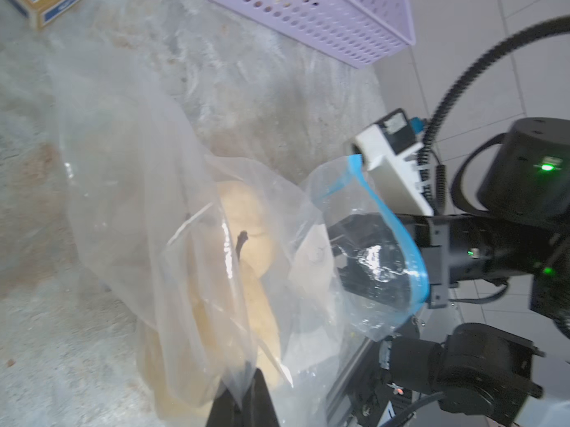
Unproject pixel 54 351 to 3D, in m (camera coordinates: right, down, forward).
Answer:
(-0.146, 0.082, 0.153)

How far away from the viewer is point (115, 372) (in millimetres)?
176

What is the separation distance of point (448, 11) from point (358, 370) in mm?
540

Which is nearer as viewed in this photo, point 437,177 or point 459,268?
point 459,268

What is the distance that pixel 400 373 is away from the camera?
37.9 centimetres

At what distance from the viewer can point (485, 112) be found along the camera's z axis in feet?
1.70

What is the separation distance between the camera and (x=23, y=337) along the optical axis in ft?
0.47

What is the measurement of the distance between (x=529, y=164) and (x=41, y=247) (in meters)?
0.33

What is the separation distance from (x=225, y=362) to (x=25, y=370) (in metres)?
0.15

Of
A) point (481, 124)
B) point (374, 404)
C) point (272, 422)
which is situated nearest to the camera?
point (272, 422)

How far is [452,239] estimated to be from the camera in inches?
9.55

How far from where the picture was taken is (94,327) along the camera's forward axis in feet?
0.56

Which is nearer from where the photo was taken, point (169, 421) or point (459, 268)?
point (169, 421)

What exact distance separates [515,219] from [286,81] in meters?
0.26

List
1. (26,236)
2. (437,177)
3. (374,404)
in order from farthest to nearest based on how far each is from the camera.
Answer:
(374,404) > (437,177) > (26,236)

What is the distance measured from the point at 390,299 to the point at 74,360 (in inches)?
8.74

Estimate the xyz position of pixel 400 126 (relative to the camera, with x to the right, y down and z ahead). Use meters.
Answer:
(0.096, -0.068, 0.253)

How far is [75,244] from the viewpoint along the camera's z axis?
16.9cm

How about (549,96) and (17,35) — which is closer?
(17,35)

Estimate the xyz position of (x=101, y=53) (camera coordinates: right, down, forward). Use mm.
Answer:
(-142, -116, 197)

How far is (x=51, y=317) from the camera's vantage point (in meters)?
0.15

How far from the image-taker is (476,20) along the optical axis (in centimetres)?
48.7

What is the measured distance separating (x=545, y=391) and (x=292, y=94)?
1.273 ft
